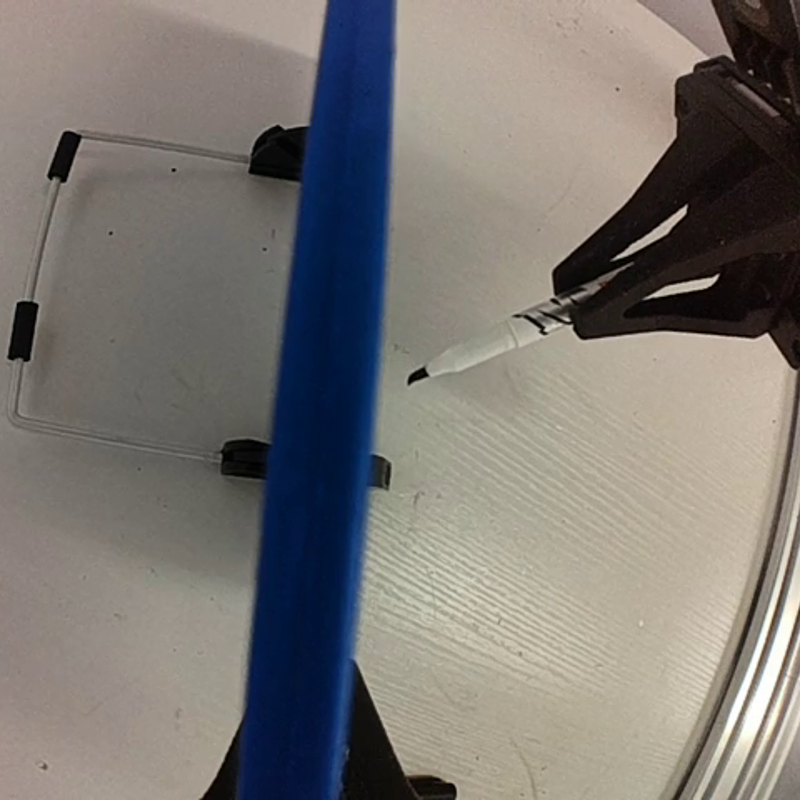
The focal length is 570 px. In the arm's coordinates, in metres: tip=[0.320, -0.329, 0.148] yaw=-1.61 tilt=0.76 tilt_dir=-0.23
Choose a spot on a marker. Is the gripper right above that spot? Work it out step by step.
Marker: at (527, 325)
Where the gripper would land: (258, 607)
Gap right in the picture ≈ 0.071 m
Gap up in the picture ≈ 0.088 m
Picture right, in the arm's axes = (cos(yaw), sin(yaw)) = (cos(-1.61), sin(-1.61)) = (-0.039, -0.999)
Picture up, in the arm's axes = (-sin(yaw), cos(yaw)) = (0.999, -0.039)
Move = gap right × picture right + gap up × picture up = 0.071 × (-0.039, -0.999) + 0.088 × (0.999, -0.039) = (0.085, -0.074) m
Goal = tip + move = (0.320, -0.329) + (0.085, -0.074) = (0.405, -0.403) m
Distance to move = √(0.085² + (-0.074)²) = 0.113 m
Lined up (within 0.02 m)? 0.113 ≥ 0.02, so no
